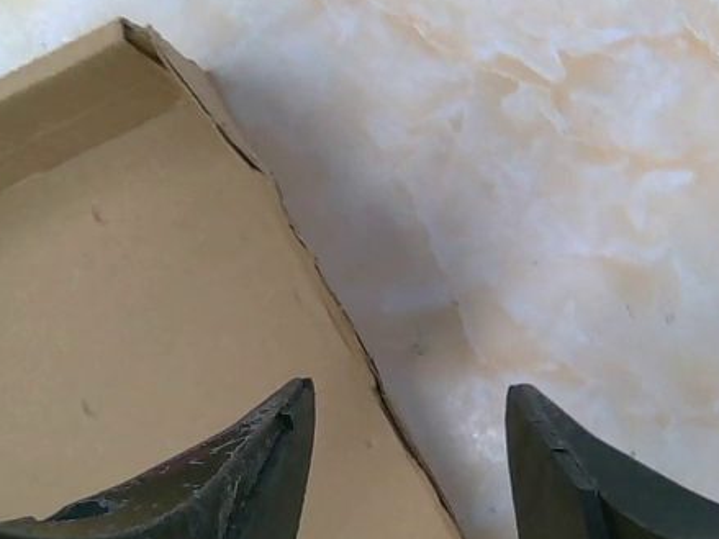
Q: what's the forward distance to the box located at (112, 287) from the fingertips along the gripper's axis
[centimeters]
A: about 6.5 cm
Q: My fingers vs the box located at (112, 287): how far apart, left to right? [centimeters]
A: left 10.0 cm
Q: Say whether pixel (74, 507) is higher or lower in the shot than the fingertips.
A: lower
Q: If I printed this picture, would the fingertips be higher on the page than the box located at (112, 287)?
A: no
